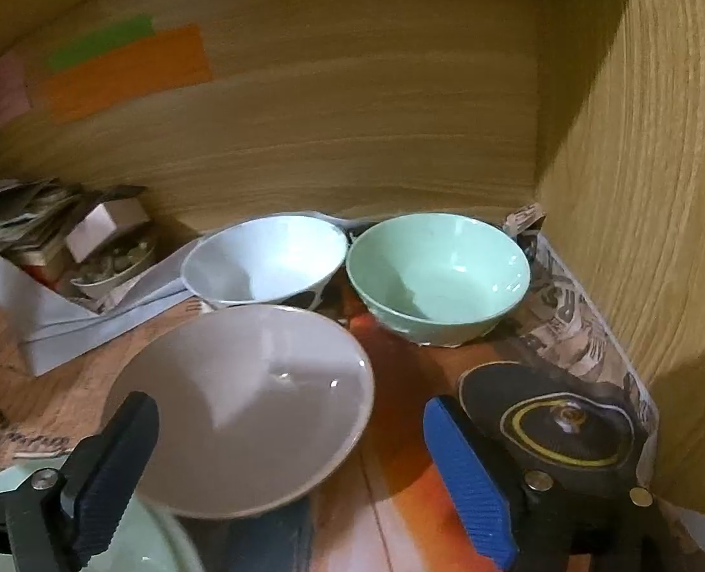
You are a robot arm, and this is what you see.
Q1. What is the Euclidean distance between pixel 47,331 and pixel 473,323 (millimetres)? Leave out the unit.
A1. 395

Q2. What is the Euclidean distance between pixel 547,23 and pixel 313,123 (millimetres)? Leave out the unit.
A2. 242

Q3. What is the Euclidean distance between pixel 351,124 and pixel 57,23 (millimetres)? Leave out the unit.
A3. 337

Q4. What's the depth to pixel 547,23 (millimetres)? Leave out the unit.
A4. 254

Q5. How much farther from the viewer is pixel 313,123 than pixel 473,323 (millimetres)? Leave out the unit.
A5. 104

Q6. How far does the camera sit from pixel 312,562 (millimetres)? Leave out the unit.
A6. 161

